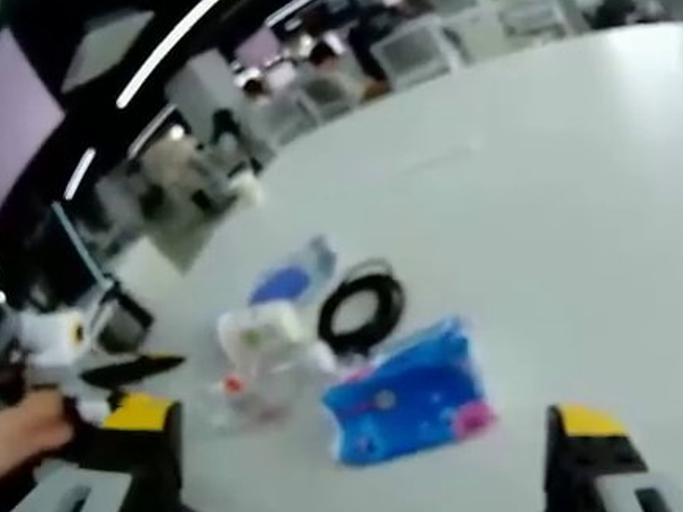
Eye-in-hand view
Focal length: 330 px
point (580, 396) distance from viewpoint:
18 cm.
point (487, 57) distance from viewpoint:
241 cm.
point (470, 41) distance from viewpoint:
237 cm.
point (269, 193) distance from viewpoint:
91 cm.
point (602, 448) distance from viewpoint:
6 cm.
